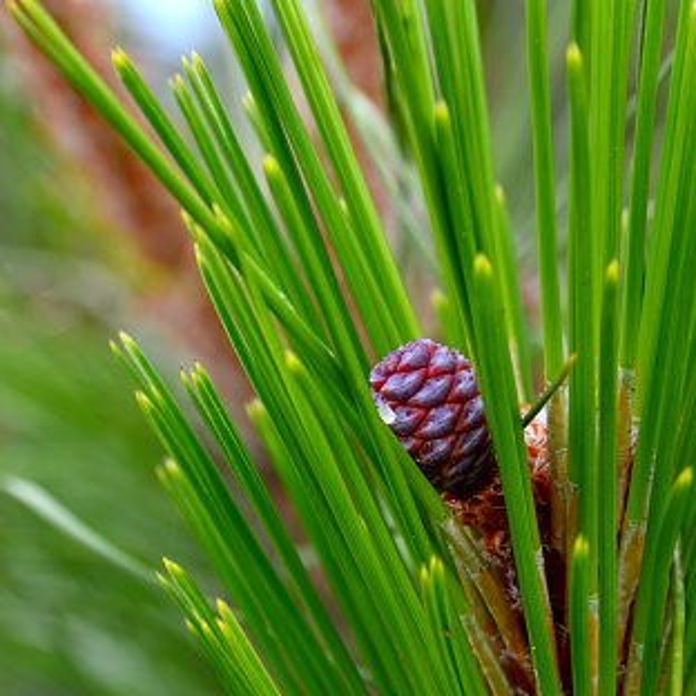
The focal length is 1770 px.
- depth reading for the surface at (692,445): 20.9 cm
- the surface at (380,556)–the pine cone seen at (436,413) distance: 1.8 cm
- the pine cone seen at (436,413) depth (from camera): 20.9 cm
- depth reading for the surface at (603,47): 19.3 cm
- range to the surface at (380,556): 20.8 cm
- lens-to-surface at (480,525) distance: 22.0 cm
